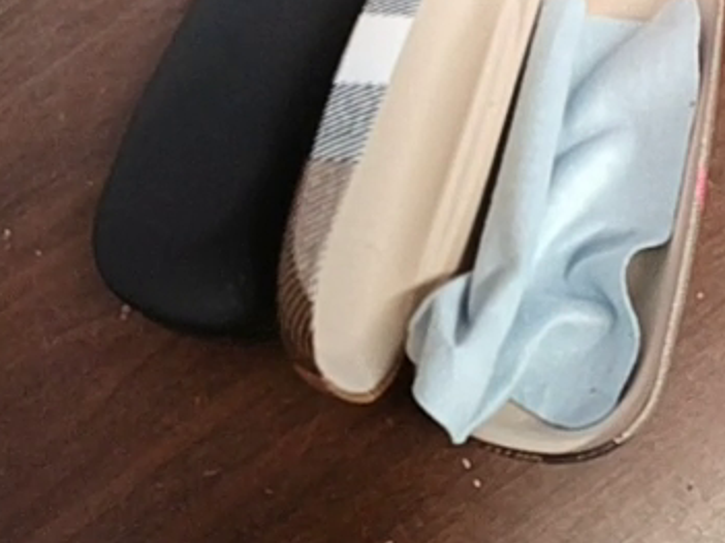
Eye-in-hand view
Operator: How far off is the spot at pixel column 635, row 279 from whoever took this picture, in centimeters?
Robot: 15.2cm
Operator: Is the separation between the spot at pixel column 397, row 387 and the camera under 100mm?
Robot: no
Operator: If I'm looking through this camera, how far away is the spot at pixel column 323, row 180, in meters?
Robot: 0.120m
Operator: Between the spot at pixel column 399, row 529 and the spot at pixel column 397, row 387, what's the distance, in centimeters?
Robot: 3.7cm
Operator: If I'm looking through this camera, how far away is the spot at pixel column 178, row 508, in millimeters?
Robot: 173mm
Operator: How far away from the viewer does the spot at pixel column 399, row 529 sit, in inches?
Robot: 6.6in
